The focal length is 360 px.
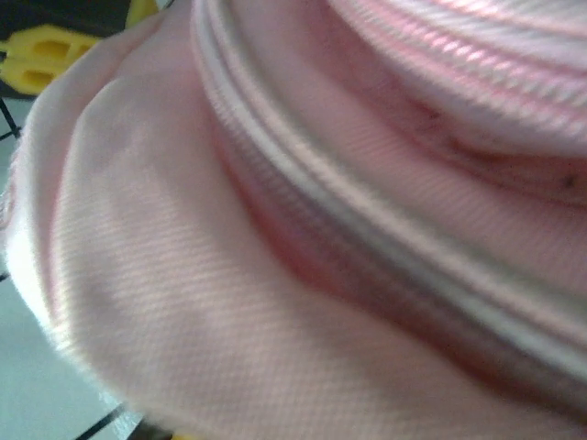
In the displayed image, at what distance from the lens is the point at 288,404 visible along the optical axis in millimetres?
56

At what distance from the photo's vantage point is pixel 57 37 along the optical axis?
114 mm

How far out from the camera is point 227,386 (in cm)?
5.9

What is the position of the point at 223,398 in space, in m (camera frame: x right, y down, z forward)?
(-0.011, 0.028, 0.058)

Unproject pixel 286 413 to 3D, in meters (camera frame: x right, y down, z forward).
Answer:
(-0.001, 0.030, 0.056)

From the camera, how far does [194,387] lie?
0.06m

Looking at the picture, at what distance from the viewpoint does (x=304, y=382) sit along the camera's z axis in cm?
5.7

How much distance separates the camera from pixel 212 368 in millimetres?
60

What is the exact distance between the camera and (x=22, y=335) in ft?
0.60

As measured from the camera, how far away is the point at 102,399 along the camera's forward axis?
166 millimetres

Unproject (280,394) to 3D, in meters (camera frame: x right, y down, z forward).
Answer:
(-0.002, 0.027, 0.057)

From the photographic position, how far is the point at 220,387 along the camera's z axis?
2.31 inches
